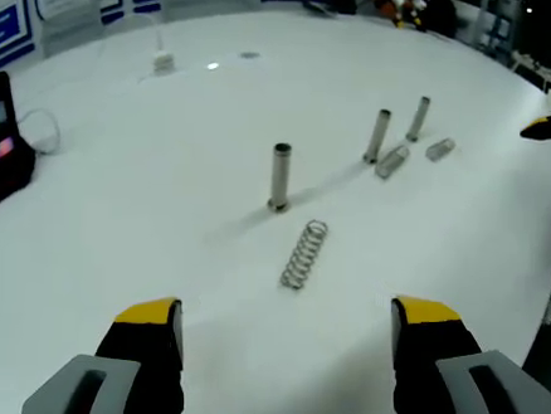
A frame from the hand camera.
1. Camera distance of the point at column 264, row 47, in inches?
That's 20.0 inches.
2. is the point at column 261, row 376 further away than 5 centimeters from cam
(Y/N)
Y
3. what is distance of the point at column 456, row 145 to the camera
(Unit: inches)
The depth is 11.7 inches.
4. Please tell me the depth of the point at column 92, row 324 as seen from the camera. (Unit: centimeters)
Around 13.5 centimeters.
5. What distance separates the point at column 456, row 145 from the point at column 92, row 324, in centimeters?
The distance is about 43.2 centimeters.
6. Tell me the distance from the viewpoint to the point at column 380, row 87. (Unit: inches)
It's about 15.6 inches away.
